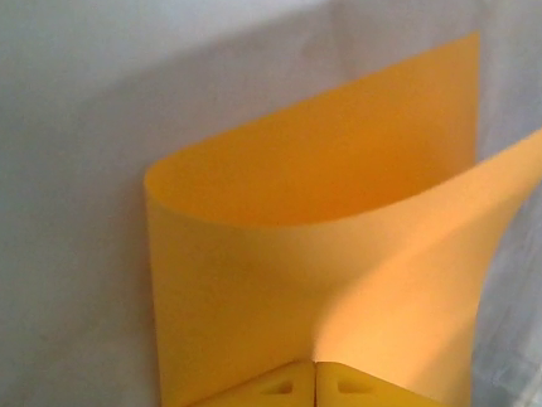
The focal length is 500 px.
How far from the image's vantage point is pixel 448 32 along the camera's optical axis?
103 millimetres

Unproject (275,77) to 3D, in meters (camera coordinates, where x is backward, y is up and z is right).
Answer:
(-0.073, 0.019, 0.001)

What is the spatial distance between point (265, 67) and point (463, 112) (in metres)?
0.065

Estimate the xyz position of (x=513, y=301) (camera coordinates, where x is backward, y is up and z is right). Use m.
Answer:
(-0.178, -0.037, 0.091)

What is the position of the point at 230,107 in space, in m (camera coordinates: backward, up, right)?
(-0.069, 0.013, -0.005)

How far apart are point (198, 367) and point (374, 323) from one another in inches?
1.89

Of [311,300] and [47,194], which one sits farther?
[311,300]

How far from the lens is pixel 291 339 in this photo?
0.303ft

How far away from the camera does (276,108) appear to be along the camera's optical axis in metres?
0.075

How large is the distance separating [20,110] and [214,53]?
0.081ft

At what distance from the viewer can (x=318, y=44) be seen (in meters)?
0.078

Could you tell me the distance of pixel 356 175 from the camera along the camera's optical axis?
0.095 meters

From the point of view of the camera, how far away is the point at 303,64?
0.077 metres

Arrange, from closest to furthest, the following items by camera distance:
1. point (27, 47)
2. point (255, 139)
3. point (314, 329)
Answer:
point (27, 47), point (255, 139), point (314, 329)

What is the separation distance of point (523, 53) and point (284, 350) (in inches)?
4.17

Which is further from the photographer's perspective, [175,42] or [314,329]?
[314,329]

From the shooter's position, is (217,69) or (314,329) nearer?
(217,69)

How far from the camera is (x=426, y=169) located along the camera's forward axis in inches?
4.40

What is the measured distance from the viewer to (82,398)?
0.064 m

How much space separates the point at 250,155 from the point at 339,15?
28 mm

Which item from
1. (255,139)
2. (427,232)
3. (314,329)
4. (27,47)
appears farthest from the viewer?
(427,232)

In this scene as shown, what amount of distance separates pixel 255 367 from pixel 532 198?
0.126 m

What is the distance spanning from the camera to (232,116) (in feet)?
0.228
